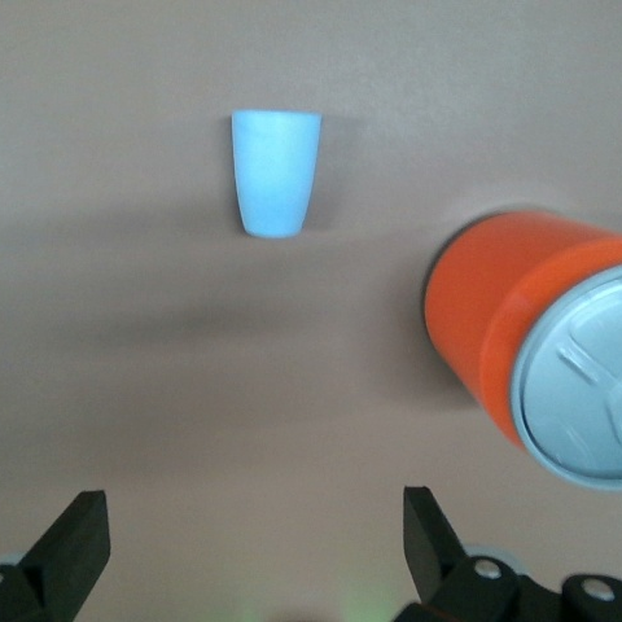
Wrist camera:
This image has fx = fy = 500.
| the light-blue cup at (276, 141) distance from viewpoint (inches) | 16.4 |
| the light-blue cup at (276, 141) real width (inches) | 2.8 |
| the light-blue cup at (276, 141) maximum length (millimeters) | 108 |
